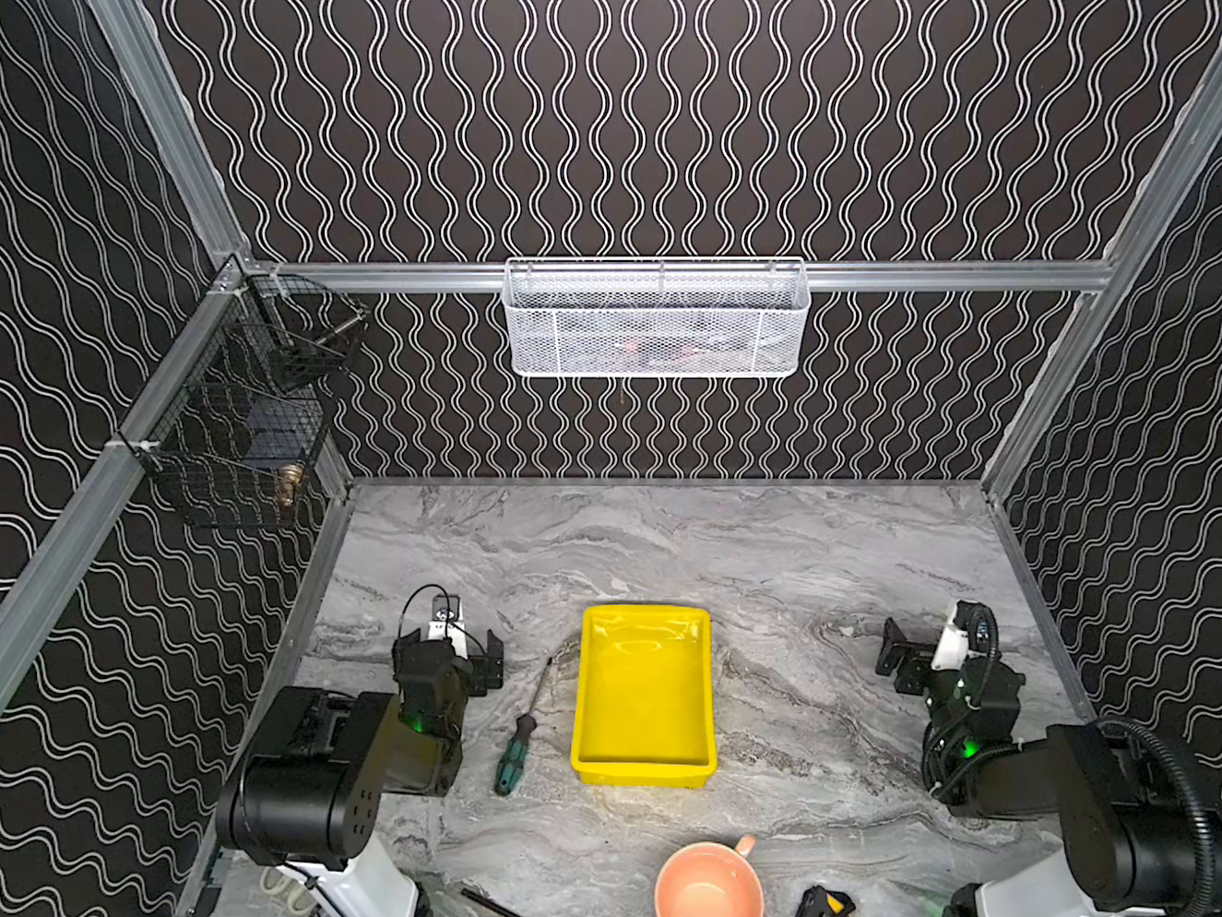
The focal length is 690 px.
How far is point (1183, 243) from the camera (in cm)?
84.7
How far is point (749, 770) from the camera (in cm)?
90.4
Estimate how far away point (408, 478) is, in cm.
127.3
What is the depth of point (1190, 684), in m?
0.818
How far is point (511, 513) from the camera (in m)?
1.198
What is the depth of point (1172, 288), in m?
0.867
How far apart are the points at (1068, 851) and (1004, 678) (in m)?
0.243
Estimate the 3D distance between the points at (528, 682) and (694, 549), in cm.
35.0
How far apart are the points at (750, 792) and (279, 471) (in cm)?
70.7
